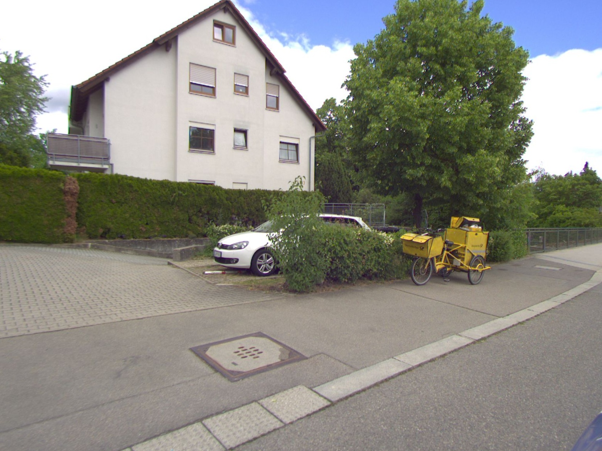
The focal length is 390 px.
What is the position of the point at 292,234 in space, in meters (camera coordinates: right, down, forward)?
(-0.15, 0.15, 6.77)

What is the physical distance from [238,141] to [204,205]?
496cm

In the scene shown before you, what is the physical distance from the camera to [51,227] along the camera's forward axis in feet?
42.5

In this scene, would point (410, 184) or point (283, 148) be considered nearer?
point (410, 184)

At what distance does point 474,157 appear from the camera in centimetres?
952

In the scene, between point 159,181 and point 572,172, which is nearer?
point 159,181

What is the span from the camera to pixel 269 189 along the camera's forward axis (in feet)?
69.1

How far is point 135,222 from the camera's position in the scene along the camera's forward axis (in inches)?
587

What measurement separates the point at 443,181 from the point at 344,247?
4.07m

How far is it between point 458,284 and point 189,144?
14.1m

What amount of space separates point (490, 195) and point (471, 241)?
3686 mm

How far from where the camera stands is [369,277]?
331 inches

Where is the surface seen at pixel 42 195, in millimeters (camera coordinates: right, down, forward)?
(-8515, -947, 12716)

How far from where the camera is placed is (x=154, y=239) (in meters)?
15.1

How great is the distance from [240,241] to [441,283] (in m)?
4.61

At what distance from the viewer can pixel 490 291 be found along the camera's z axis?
26.5 ft

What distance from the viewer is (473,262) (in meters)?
8.68

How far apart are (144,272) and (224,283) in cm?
244

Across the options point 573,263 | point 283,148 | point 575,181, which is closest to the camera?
point 573,263

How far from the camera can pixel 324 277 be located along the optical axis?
735 cm

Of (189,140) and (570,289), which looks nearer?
(570,289)

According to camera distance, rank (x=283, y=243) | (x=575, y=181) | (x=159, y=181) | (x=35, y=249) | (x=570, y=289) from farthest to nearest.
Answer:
1. (x=575, y=181)
2. (x=159, y=181)
3. (x=35, y=249)
4. (x=570, y=289)
5. (x=283, y=243)

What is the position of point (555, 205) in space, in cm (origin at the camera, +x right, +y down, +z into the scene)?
(3624, -273, 5463)
